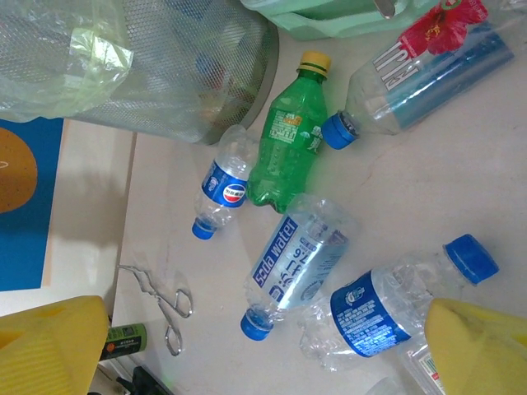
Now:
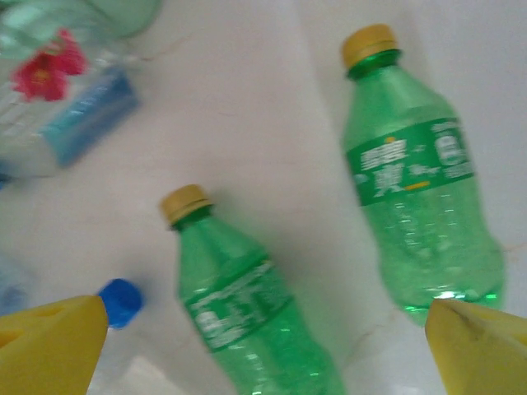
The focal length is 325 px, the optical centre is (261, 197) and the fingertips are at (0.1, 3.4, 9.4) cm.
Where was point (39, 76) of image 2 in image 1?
[432, 31]
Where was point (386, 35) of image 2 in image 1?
out of view
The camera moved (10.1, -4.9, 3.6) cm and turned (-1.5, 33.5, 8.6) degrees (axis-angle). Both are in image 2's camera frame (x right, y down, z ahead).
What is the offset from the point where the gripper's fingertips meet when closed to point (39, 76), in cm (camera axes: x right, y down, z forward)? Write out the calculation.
Match in image 1: (432, 31)
Lens distortion: small
With the camera's turn undone = (432, 31) rotated by (1.5, -33.5, -8.6) degrees = (205, 28)
Parallax in x = 205 − 39 = 166 px
Pixels from centre = 205 − 261 = -56 px
Depth = (focal length × move right − pixels from centre × move ahead) / parallax = (325 × 10.1 − (-56) × 3.6) / 166 = (3282.5 − (-201.6)) / 166 = 3484.1 / 166 = 21.0 cm
Right of the camera ≈ -14.6 cm
Down from the camera ≈ -7.9 cm
From the fingertips = (right, down, depth) − fingertips = (-14.6, -7.9, 21.0) − (0.1, 3.4, 9.4) = (-14.7, -11.3, 11.6) cm
Would closing now pinch that exact spot? no
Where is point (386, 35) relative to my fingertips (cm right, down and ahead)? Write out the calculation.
Match in image 1: out of view, so can't triangulate
Estimated depth ≈ 17.3 cm
Right of the camera = (x − centre x) × depth / focal length = (386 − 261) × 17.3 / 325 = 6.7 cm
Down from the camera = (y − centre y) × depth / focal length = (35 − 197) × 17.3 / 325 = -8.6 cm
From the fingertips = (right, down, depth) − fingertips = (6.7, -8.6, 17.3) − (0.1, 3.4, 9.4) = (6.6, -12.0, 7.9) cm
Would closing now pinch that exact spot? no
